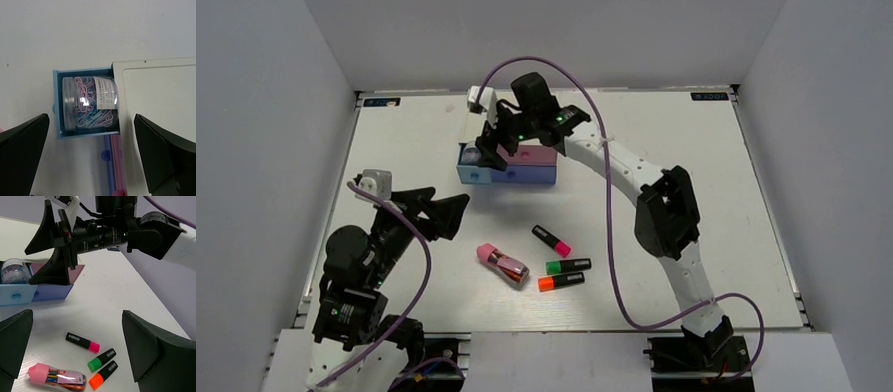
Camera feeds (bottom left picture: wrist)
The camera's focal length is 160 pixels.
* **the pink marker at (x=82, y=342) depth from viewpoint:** 46.1 centimetres.
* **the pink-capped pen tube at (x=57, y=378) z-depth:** 34.5 centimetres.
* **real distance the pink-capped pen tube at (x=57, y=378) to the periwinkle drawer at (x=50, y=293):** 24.2 centimetres.
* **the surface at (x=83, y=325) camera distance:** 51.7 centimetres.
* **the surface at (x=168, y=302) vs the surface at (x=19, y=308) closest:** The surface at (x=19, y=308).
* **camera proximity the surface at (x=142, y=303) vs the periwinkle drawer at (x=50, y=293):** The periwinkle drawer at (x=50, y=293).
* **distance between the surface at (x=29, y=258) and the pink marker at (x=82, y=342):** 27.1 centimetres.
